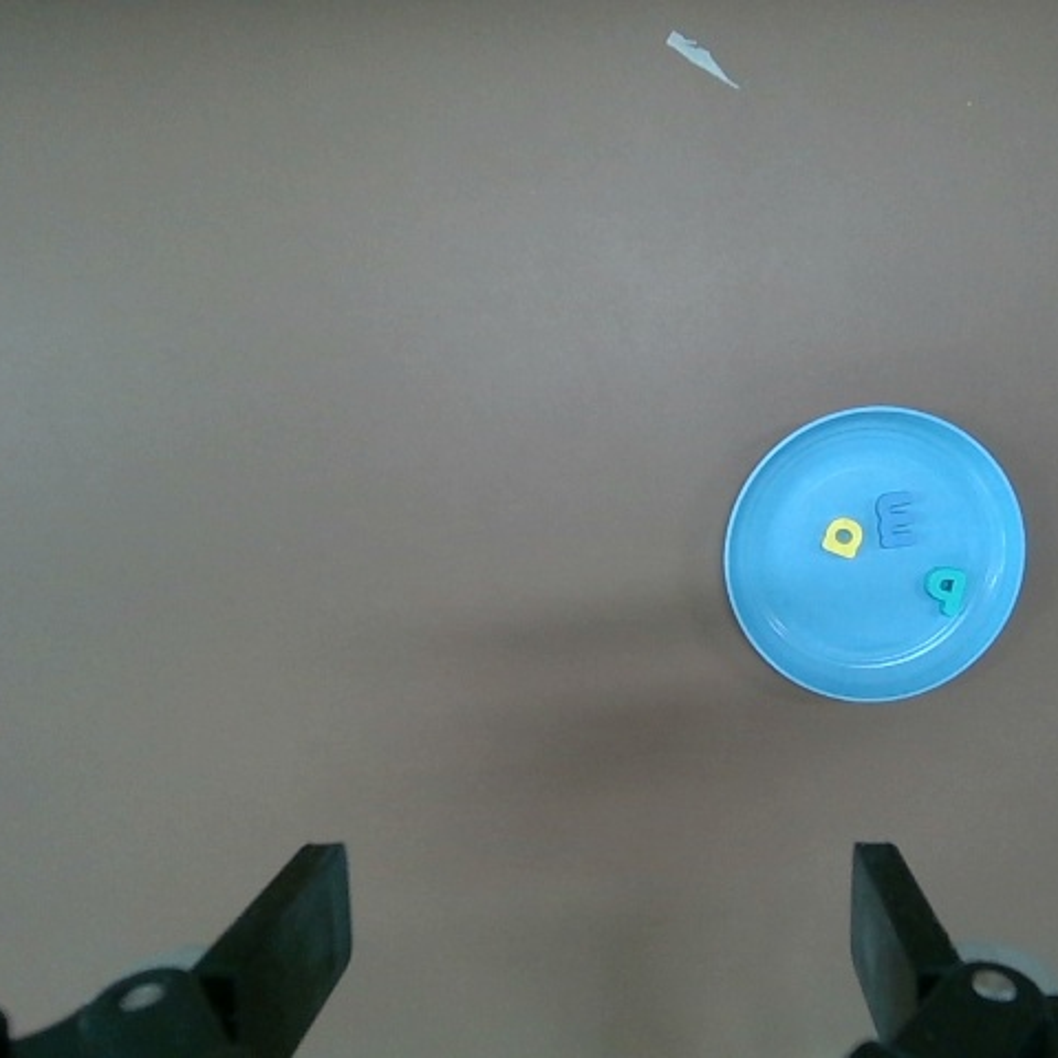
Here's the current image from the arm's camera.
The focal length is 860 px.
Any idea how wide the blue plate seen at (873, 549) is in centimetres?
Close to 19.5 cm.

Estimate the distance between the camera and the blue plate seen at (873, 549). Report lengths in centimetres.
Looks like 57.6 cm.

